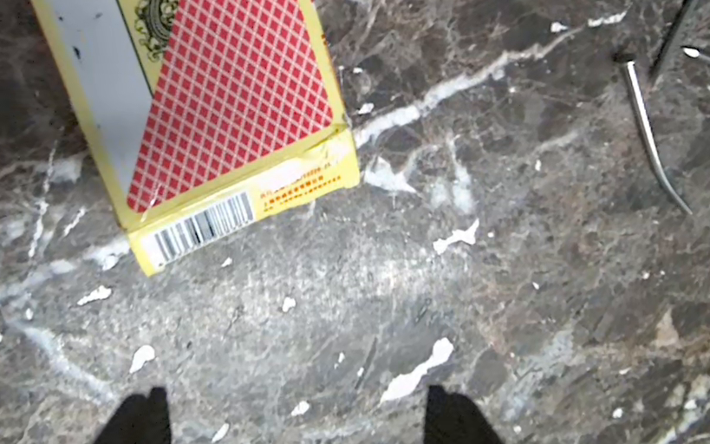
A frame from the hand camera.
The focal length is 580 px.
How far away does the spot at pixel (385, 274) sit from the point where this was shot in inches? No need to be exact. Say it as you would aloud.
Eight inches.

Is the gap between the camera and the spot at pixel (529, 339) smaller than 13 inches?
Yes.

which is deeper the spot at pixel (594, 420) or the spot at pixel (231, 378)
The spot at pixel (594, 420).

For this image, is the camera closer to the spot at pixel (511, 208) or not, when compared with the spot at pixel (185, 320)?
No.

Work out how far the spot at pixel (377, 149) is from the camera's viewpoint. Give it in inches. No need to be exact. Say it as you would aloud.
Seven inches.

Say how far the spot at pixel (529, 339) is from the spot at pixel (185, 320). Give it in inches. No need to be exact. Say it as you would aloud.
Five inches.

